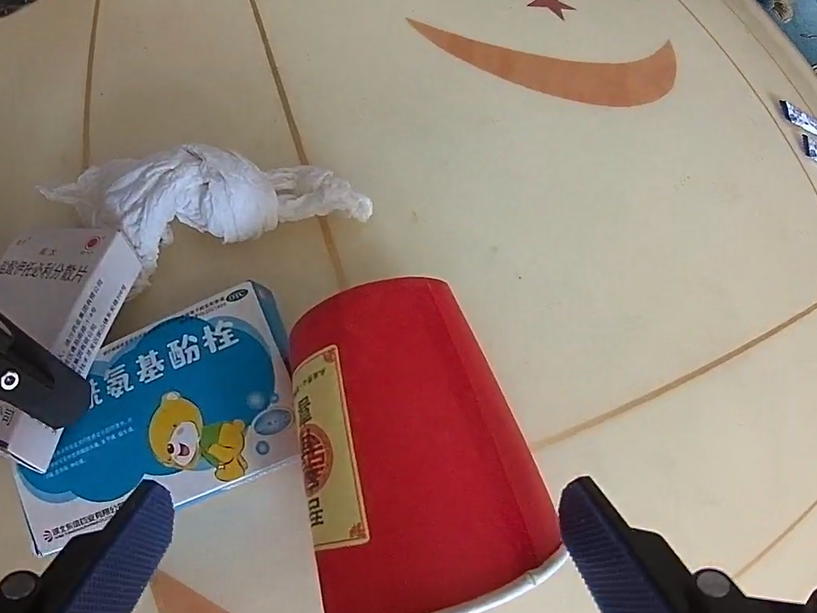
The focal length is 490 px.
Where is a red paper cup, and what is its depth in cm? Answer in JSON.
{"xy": [434, 521], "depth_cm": 10.3}
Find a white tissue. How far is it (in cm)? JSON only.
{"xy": [210, 189], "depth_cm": 15.4}
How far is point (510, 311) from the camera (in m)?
0.184
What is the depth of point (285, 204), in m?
0.165
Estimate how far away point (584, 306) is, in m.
0.187
